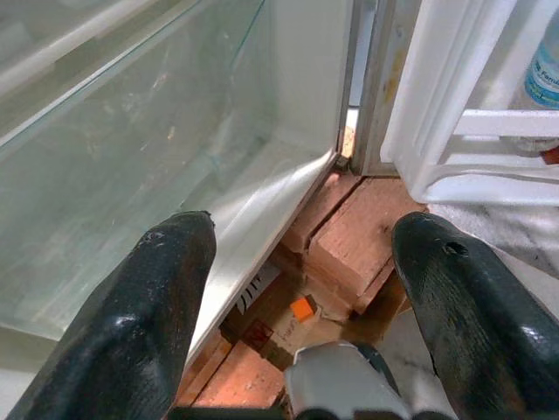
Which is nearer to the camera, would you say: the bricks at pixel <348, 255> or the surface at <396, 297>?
The bricks at pixel <348, 255> is closer.
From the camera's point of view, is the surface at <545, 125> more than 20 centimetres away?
yes
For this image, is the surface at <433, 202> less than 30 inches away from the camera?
yes
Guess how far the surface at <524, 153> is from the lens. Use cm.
Depth: 34.6 centimetres.
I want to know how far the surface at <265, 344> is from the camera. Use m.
The depth is 0.565 metres.
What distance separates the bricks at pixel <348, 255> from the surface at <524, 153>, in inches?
I'd say 8.3 inches.
